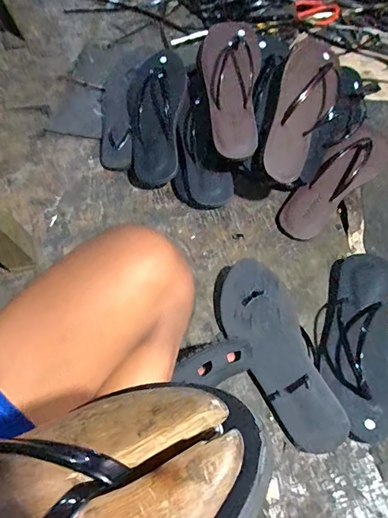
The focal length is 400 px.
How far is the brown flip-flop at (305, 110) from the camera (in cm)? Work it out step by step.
Edges: (320, 41), (284, 185)
Physical size ~ 23.3 cm
Size in pixels = sqrt((320 - 284)**2 + (185 - 41)**2) = 148 px
Distance = focal length * physical size / size in pixels = 400 * 23.3 / 148 = 63.0 cm
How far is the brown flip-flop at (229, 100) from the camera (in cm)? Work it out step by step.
Edges: (229, 21), (229, 160)
Physical size ~ 22.4 cm
Size in pixels = 160 - 21 = 139 px
Distance = focal length * physical size / size in pixels = 400 * 22.4 / 139 = 64.5 cm
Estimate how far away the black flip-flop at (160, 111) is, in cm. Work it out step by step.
Edges: (162, 50), (145, 189)
Physical size ~ 25.1 cm
Size in pixels = sqrt((162 - 145)**2 + (189 - 50)**2) = 140 px
Distance = focal length * physical size / size in pixels = 400 * 25.1 / 140 = 71.7 cm
